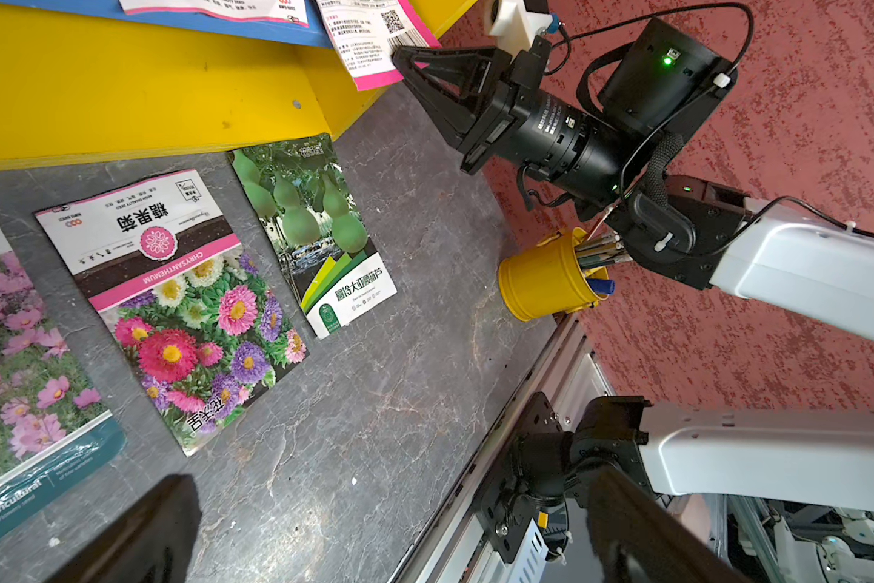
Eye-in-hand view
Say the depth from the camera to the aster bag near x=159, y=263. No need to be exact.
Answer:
29 centimetres
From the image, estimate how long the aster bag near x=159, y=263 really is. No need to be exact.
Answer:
17 centimetres
